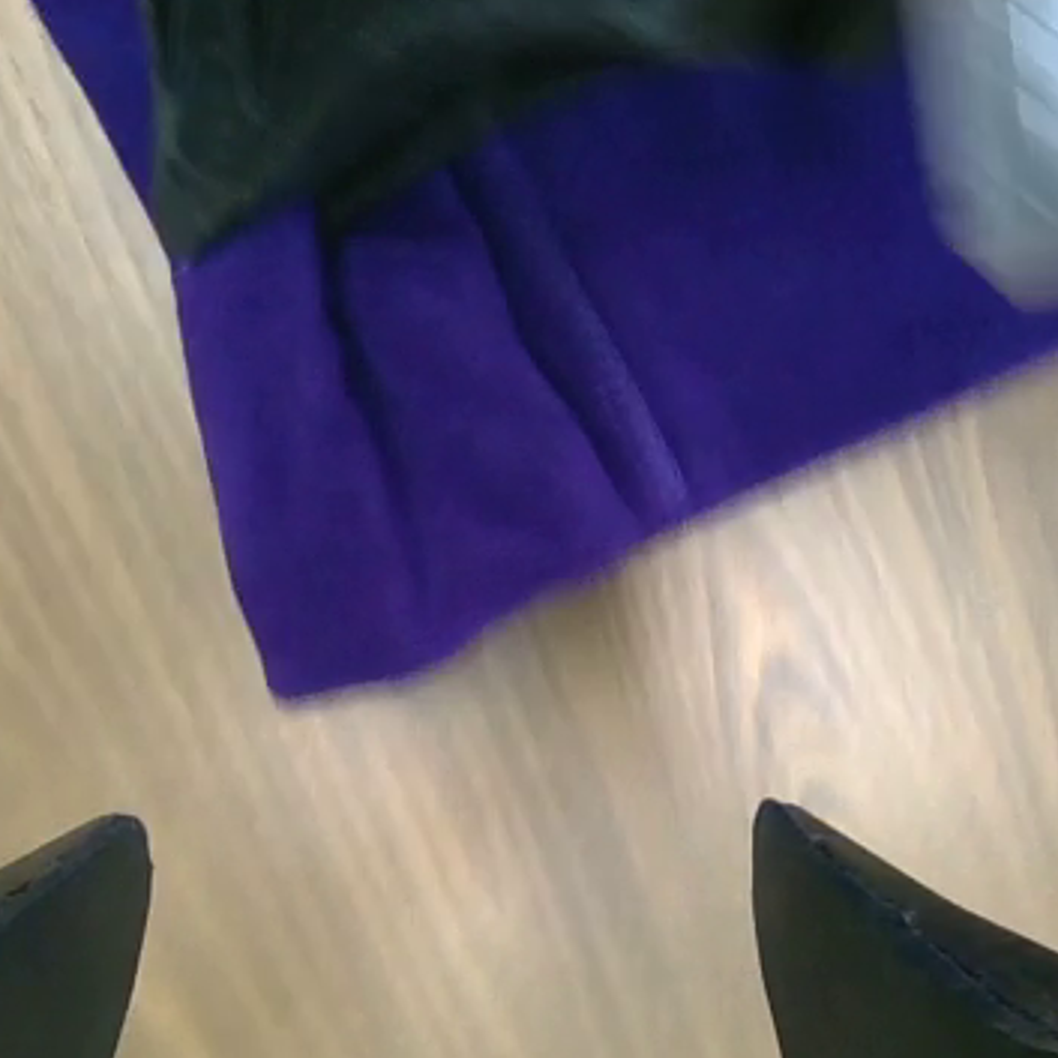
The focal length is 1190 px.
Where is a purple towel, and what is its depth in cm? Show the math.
Position in the image: (684, 283)
Endpoints: (218, 507), (911, 158)
Size in the image = √((911 - 218)² + (507 - 158)²) = 776 px
True size ≈ 14.4 cm
Distance from the camera = focal length · true size / size in the image = 1190 · 14.4 / 776 = 22.1 cm
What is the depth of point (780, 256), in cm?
22.7
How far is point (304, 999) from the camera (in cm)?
27.6
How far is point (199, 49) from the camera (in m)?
0.180
